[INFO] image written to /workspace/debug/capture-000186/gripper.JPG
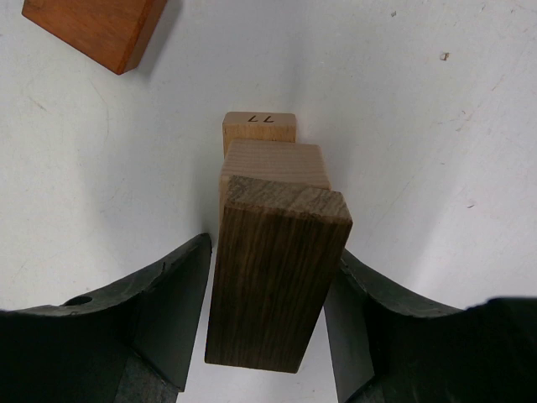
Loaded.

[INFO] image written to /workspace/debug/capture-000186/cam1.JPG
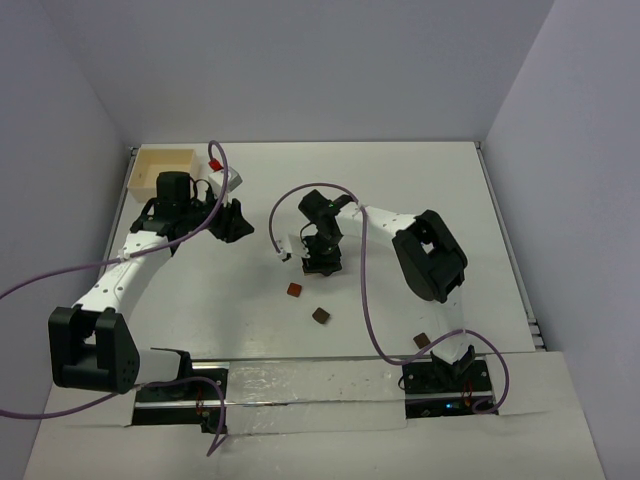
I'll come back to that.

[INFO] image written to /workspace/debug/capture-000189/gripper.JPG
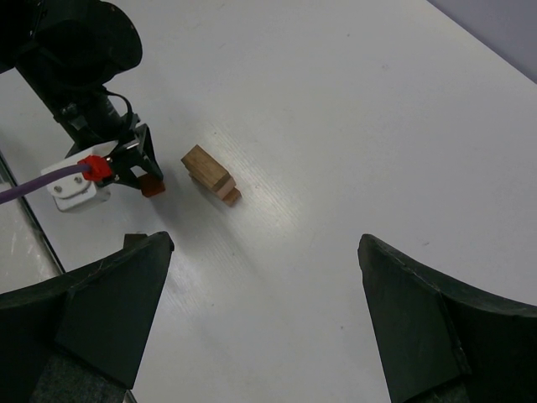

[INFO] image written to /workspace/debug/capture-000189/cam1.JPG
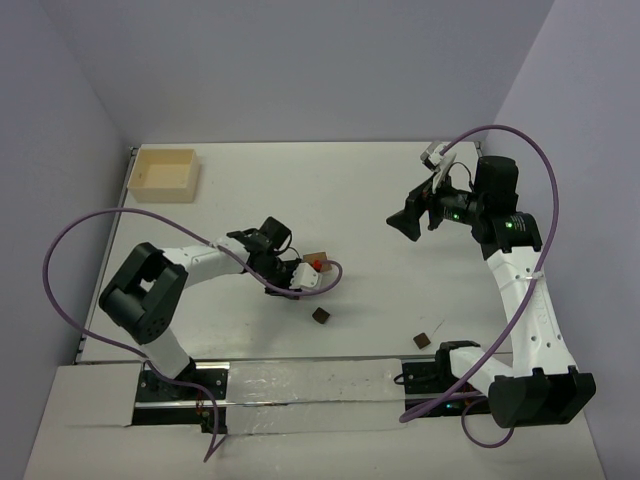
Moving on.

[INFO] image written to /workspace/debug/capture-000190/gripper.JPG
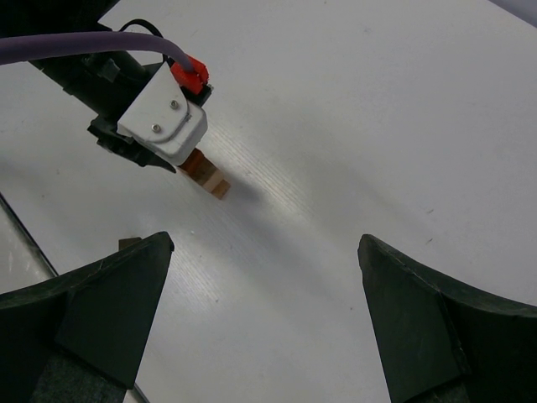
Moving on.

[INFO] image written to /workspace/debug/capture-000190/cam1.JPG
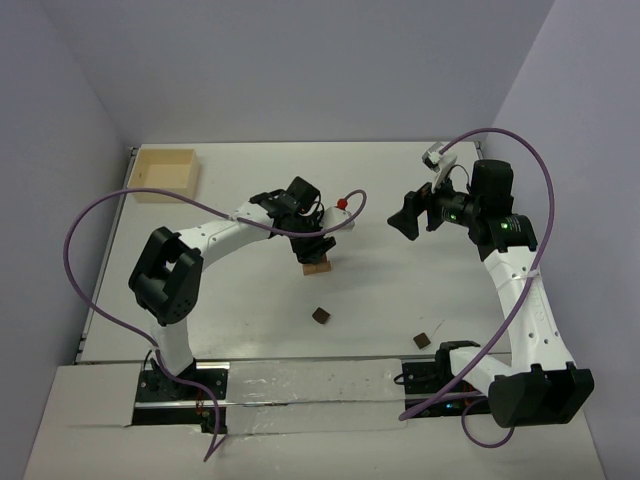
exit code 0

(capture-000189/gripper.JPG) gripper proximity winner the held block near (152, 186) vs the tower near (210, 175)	The tower
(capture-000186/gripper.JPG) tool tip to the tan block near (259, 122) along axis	0.9 centimetres
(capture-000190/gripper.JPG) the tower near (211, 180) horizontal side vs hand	Left
